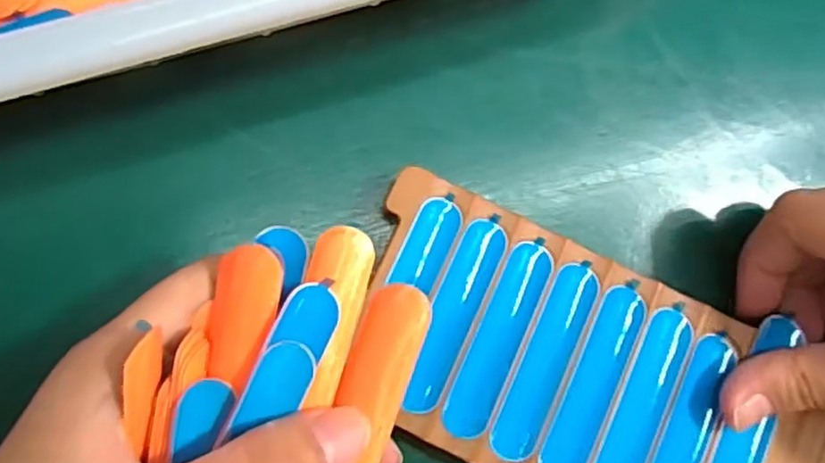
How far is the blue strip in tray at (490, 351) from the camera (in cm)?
20.6
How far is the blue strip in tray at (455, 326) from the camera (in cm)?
20.7
